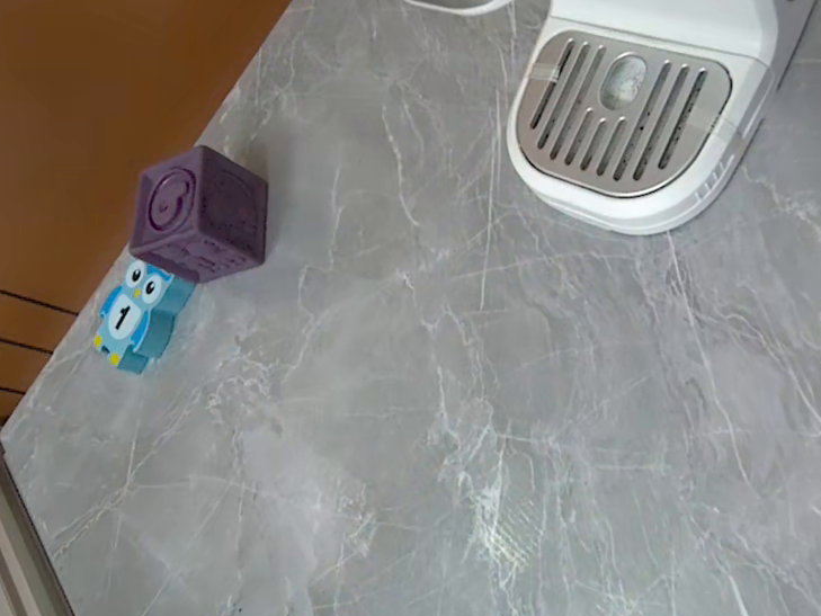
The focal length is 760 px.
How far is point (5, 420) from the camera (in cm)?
60.3
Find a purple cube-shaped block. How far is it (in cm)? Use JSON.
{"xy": [203, 201], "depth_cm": 43.9}
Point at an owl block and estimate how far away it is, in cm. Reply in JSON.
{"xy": [135, 323], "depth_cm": 48.7}
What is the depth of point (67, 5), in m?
0.491
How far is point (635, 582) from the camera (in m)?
0.317
